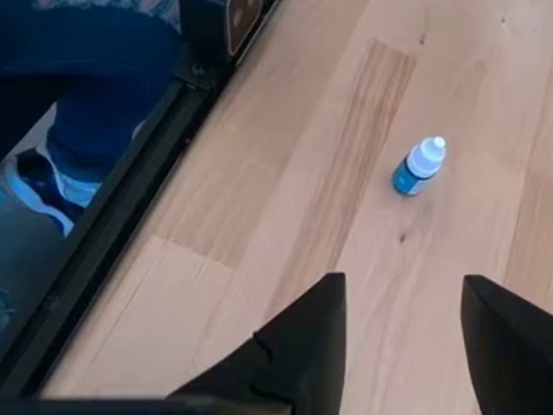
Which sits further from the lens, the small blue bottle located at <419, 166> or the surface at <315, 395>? the small blue bottle located at <419, 166>
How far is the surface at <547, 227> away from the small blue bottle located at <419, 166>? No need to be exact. roughly 0.10 meters
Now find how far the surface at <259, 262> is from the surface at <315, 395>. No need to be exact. roughly 0.20 meters
